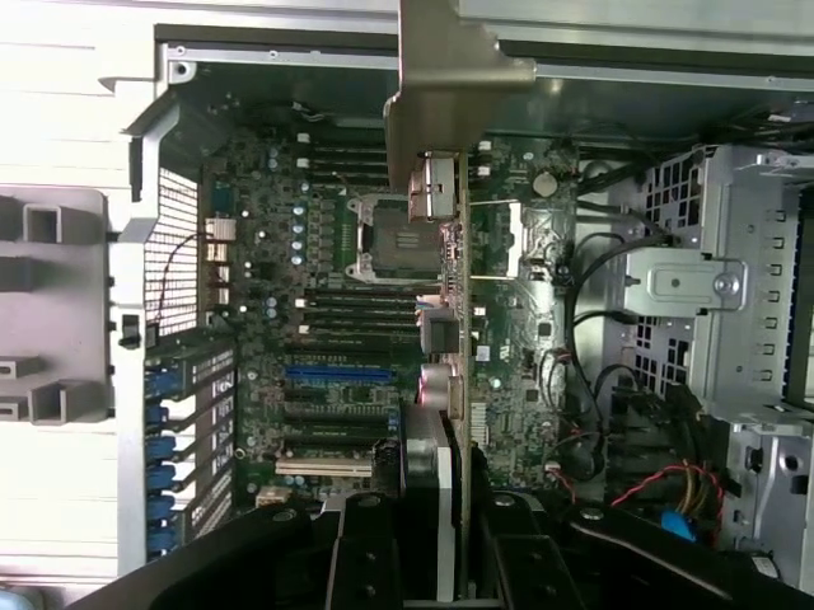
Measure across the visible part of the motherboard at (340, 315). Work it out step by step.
Real size ≈ 29.1 cm
Edges: (216, 315), (560, 315)
Size in pixels = 560 - 216 = 344 px
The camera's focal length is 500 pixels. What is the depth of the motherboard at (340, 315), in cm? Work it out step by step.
Distance = focal length · real size / size in pixels = 500 · 29.1 / 344 = 42.3 cm
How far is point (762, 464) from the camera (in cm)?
33.9
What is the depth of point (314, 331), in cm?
42.6
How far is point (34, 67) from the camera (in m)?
0.430
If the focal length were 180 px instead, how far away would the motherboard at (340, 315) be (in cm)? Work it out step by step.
Distance = focal length · real size / size in pixels = 180 · 29.1 / 344 = 15.2 cm
